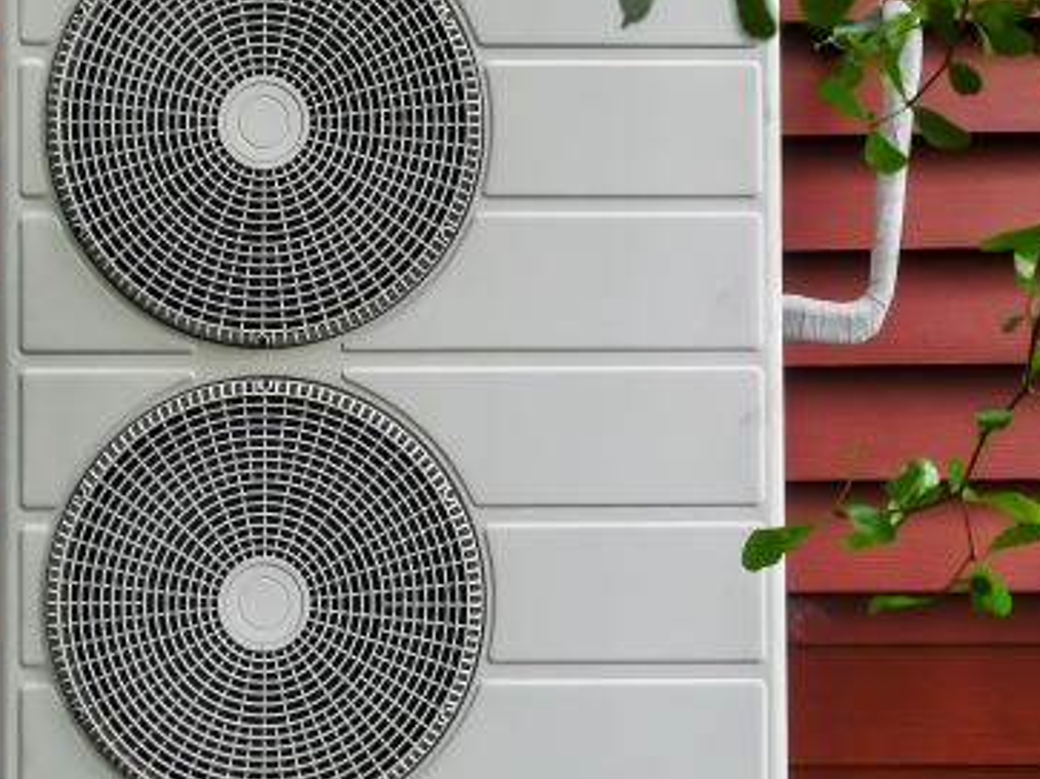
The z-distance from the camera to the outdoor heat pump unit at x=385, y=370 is 361.1 cm.
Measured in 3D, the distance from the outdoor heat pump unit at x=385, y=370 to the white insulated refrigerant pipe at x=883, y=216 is 81.3 cm.
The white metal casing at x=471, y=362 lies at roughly 363.7 cm from the camera.
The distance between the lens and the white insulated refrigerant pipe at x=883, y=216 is 412.1 cm.
